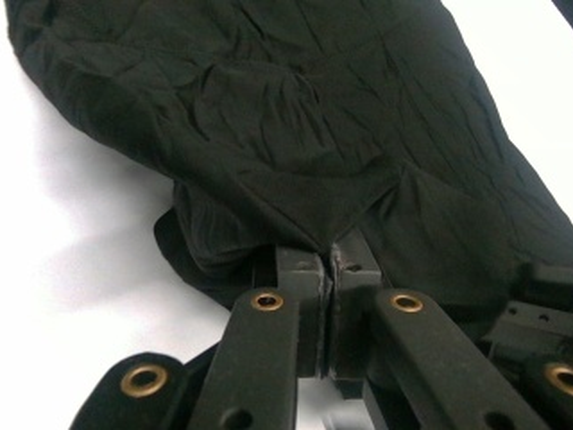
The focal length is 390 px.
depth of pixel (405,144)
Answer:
I'd say 0.271 metres.
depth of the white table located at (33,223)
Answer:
I'd say 0.167 metres.
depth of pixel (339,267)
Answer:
I'd say 0.081 metres.
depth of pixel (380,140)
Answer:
I'd say 0.259 metres.
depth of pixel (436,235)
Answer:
I'd say 0.241 metres.
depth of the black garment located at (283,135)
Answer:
I'd say 0.223 metres.
